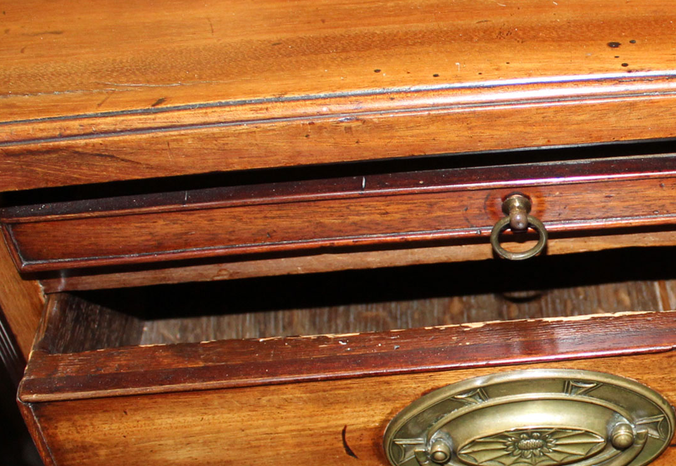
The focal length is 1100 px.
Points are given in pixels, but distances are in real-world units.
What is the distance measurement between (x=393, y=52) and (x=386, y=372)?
13 centimetres

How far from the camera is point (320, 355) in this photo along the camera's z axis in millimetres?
476

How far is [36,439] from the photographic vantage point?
1.70ft

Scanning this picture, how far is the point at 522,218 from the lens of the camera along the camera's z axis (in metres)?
0.47

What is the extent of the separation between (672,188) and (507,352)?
10 cm

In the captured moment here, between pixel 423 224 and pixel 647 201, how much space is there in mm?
99

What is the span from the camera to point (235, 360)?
1.57 feet

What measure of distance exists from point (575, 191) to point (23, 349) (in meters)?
0.29

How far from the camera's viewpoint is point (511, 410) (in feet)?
1.59

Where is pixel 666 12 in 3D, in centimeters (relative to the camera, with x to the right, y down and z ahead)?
(14, -10, 47)

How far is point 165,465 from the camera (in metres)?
0.51

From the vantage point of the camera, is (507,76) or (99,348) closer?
(507,76)

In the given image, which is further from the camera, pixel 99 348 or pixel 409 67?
pixel 99 348

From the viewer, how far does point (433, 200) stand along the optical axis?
0.48 metres

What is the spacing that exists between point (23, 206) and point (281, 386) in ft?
0.45

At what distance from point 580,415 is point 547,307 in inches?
6.1

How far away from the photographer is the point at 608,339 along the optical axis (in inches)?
18.1

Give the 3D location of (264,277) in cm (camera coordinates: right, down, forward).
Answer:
(-4, 3, 64)

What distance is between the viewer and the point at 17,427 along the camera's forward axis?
1.34m

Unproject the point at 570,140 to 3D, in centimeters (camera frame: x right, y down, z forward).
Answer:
(10, -4, 45)
